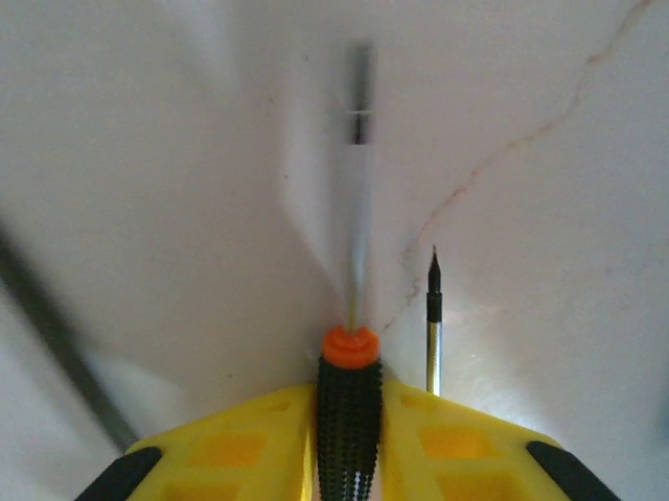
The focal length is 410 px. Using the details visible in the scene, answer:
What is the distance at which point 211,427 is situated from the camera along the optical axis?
71 millimetres

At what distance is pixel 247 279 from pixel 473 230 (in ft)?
0.142

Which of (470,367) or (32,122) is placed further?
(470,367)

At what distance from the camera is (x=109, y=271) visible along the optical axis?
2.82 inches

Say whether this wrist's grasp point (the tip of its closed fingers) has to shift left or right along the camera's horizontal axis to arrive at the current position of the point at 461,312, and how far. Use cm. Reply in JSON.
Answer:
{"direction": "right", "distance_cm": 2.5}

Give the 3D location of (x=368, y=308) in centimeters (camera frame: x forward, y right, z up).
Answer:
(8.2, 0.7, -1.2)

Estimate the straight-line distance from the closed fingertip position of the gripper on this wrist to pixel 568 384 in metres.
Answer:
0.055

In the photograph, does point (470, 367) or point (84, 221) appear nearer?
point (84, 221)

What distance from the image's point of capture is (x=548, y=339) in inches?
3.59

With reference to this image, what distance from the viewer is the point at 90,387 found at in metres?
0.080

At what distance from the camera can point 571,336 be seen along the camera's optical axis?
0.302ft

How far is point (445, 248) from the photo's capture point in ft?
0.259

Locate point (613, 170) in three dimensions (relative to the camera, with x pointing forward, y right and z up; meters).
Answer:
(0.077, 0.053, 0.015)

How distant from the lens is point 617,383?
100 mm

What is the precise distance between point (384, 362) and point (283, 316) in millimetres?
24

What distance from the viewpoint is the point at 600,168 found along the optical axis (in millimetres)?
76

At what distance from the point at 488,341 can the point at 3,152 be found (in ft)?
0.311

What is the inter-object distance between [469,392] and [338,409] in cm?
3.5

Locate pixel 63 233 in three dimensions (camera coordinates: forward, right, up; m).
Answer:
(0.068, -0.045, 0.003)

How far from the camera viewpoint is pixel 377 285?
0.262 ft

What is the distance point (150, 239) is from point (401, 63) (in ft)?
0.167

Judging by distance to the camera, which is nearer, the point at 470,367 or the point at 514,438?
the point at 514,438

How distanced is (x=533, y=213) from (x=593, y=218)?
0.043 feet

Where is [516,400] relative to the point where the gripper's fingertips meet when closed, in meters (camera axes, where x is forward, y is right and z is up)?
(0.004, 0.042, -0.001)
